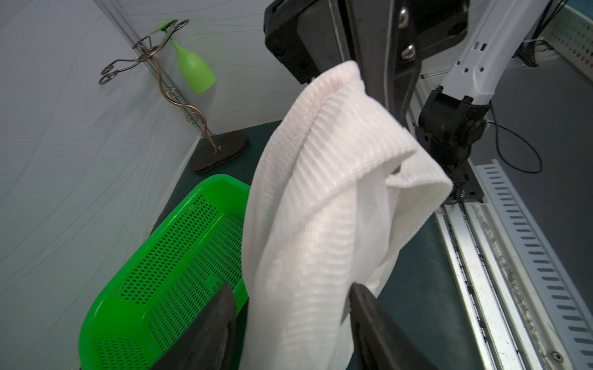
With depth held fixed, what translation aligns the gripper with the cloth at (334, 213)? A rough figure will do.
Slide 13 millimetres right and 50 millimetres up.
